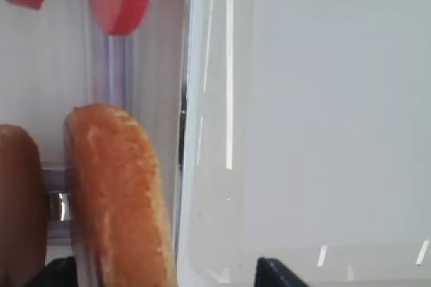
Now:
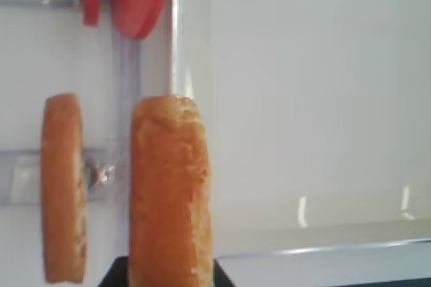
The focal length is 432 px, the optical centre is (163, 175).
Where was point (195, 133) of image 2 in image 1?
moved
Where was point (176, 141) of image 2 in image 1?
moved
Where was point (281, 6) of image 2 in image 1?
out of view
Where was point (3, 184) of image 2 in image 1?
out of view
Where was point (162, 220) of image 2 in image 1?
moved
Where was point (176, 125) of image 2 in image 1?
moved
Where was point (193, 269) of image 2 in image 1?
moved
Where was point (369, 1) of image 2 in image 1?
out of view
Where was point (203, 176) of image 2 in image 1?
moved
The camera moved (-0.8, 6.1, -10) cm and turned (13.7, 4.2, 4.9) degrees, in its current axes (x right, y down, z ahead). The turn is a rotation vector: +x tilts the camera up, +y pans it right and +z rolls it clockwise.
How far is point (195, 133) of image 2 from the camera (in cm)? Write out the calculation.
Match in image 1: it moved, so can't triangulate
Estimated depth ≈ 8.7 cm
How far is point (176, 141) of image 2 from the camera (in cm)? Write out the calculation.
Match in image 1: it moved, so can't triangulate
Estimated depth ≈ 8.5 cm
